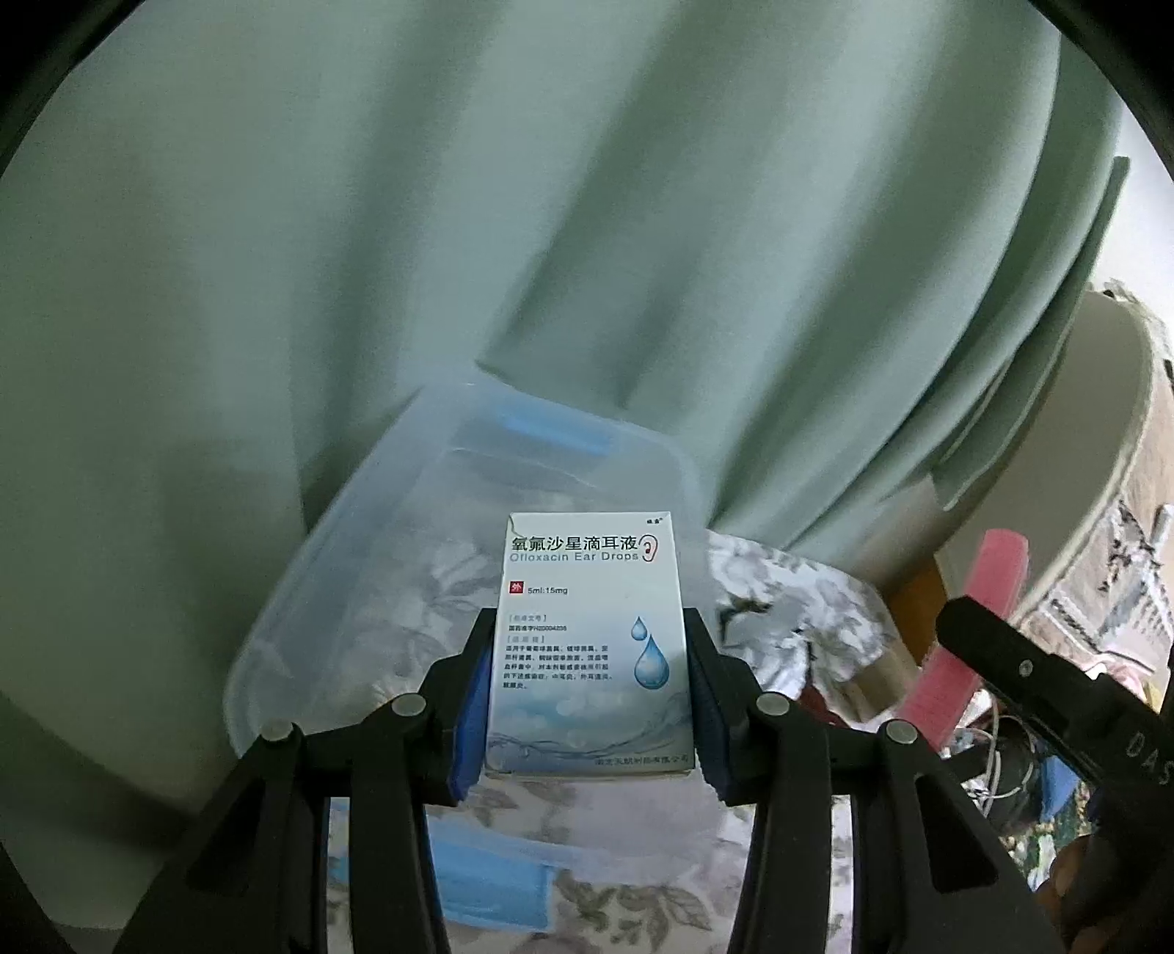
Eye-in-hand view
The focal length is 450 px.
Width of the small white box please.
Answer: 1.8 inches.
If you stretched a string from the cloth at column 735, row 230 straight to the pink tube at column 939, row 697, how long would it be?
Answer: 12.4 inches.
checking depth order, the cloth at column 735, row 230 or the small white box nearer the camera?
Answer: The small white box.
